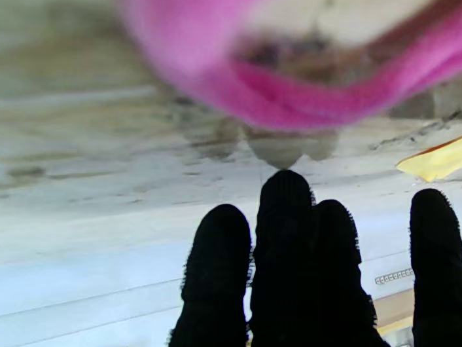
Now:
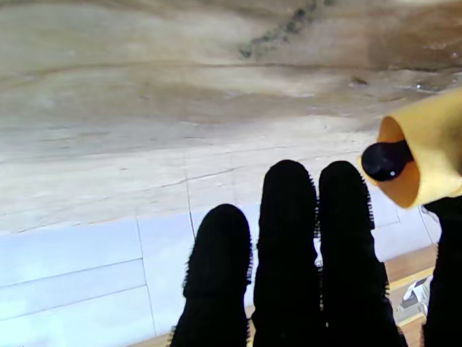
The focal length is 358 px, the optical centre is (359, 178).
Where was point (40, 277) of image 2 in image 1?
[141, 285]
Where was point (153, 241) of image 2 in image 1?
hidden
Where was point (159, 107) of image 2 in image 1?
hidden
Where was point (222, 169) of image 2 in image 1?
hidden
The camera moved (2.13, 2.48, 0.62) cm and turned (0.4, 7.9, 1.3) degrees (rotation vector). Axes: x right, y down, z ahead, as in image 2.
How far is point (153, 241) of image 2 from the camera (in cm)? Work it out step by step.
In image 1: hidden, so can't triangulate
Estimated depth ≈ 35.2 cm
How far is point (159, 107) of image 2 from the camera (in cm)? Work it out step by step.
In image 1: hidden, so can't triangulate
Estimated depth ≈ 11.7 cm
